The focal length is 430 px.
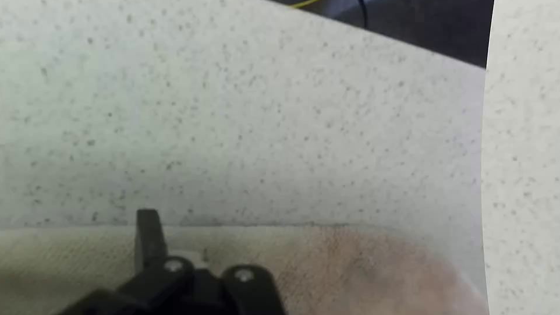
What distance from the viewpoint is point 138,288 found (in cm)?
11.0

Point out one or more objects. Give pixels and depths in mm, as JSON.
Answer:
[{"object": "towel", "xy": [369, 309], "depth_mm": 178}]

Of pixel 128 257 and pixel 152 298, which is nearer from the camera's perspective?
pixel 152 298

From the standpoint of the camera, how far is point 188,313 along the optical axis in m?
0.103

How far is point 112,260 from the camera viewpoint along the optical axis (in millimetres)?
158

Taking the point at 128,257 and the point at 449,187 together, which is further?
the point at 449,187

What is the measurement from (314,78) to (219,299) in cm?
9.7

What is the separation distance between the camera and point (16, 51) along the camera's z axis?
0.517 feet

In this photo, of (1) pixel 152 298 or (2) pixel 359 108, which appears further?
(2) pixel 359 108

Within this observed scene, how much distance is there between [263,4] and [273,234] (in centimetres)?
9.0

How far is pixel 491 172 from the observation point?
18.2 cm

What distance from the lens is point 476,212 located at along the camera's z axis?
185 millimetres

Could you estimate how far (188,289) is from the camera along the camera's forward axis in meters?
0.108

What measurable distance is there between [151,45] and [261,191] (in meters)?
0.072

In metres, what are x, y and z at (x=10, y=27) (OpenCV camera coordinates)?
(-0.101, -0.049, 0.156)

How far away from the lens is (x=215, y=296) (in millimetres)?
103

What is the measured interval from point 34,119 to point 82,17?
0.044m

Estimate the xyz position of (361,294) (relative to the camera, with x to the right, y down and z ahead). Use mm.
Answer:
(34, 57, 178)
